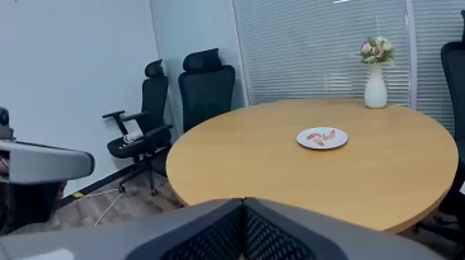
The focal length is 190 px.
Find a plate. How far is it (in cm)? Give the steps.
Position in the image: (324, 138)
Opposite edges: (296, 138), (347, 138)
Apparent size = 347 − 296 = 51 px
Actual size ≈ 14.9 cm
Depth = focal length × actual size / apparent size = 190 × 14.9 / 51 = 55.5 cm
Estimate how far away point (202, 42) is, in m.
1.529
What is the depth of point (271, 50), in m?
1.212
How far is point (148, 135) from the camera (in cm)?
120.3
